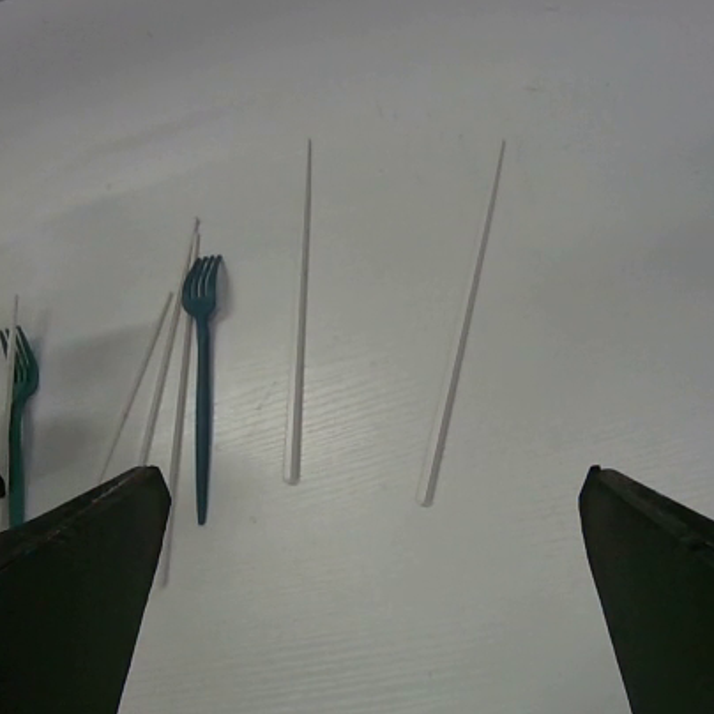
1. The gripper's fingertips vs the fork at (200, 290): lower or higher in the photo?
In the photo, the gripper's fingertips appear lower than the fork at (200, 290).
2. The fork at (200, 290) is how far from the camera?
I'd say 44.8 centimetres.
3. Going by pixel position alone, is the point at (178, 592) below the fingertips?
Yes.
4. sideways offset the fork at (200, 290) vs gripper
That's 11.0 centimetres left.
